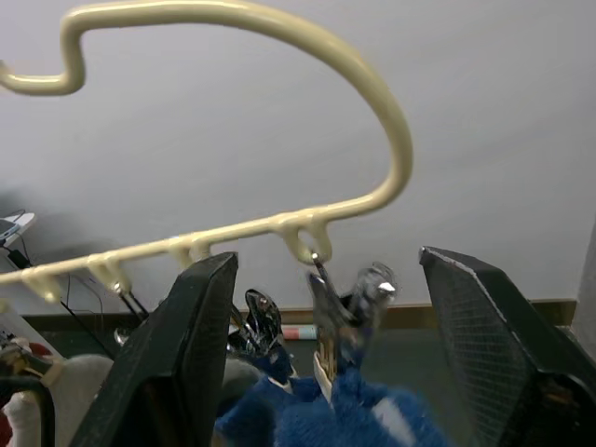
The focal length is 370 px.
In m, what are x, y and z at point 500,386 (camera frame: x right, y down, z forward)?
(0.037, 0.031, 0.066)

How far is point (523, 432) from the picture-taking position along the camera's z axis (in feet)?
0.206

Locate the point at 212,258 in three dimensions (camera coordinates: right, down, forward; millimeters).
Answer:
(-23, 11, 98)

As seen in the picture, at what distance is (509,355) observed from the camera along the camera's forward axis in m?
0.064

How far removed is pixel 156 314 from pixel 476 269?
2.68 inches

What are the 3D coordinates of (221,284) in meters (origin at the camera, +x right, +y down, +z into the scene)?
(-0.019, 0.016, 0.088)

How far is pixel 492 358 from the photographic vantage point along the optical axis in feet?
0.225

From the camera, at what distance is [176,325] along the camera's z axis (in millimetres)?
67

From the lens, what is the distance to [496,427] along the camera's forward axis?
67 millimetres

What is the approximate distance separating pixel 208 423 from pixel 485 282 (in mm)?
65

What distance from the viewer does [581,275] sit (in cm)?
90.7

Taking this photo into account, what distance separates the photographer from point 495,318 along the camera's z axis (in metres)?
0.068

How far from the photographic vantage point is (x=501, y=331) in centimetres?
6.6

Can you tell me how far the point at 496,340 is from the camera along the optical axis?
0.221ft
